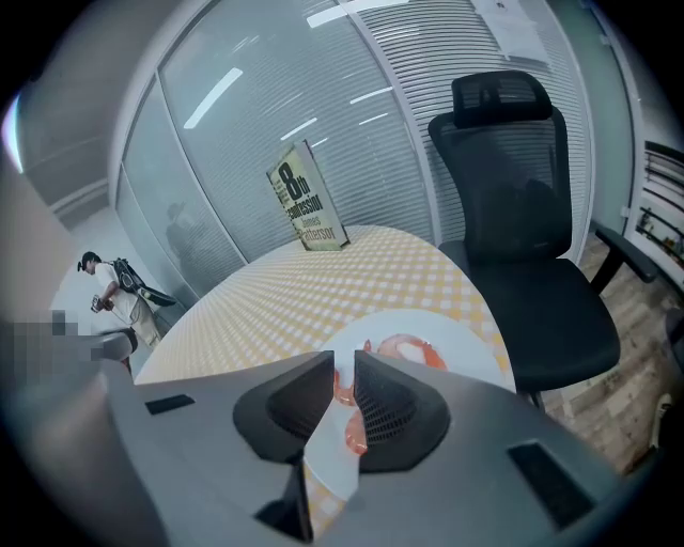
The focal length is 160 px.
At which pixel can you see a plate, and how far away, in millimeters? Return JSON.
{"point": [475, 345], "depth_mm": 97}
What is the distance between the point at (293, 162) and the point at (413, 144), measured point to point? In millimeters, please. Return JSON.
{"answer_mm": 481}
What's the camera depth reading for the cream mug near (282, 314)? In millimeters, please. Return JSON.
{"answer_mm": null}
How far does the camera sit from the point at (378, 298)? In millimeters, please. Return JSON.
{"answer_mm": 197}
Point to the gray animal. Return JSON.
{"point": null}
